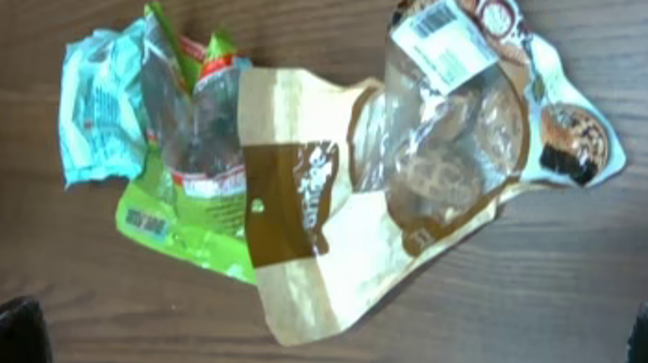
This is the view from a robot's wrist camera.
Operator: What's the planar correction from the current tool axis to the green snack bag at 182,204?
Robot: left: 10.1 cm; down: 14.7 cm
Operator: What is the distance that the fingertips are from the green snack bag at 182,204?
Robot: about 31.3 cm
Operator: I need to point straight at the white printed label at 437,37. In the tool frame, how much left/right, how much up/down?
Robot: right: 5.3 cm; down: 2.6 cm
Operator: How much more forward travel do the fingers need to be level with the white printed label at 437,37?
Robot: about 23.3 cm
